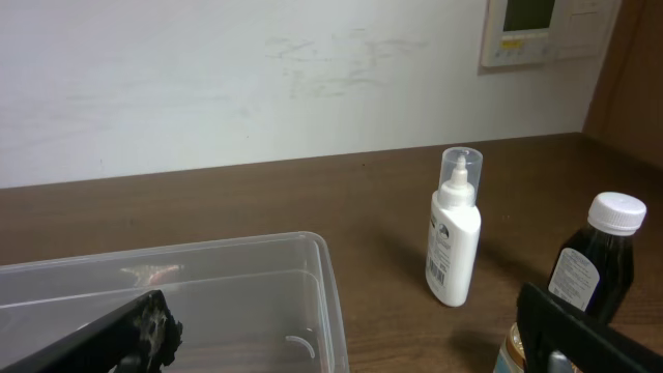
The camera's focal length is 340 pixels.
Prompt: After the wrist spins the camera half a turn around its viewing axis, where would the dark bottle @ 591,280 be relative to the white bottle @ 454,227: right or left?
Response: Left

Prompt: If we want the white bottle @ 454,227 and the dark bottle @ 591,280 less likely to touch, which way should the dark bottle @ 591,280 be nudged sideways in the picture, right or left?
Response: Right

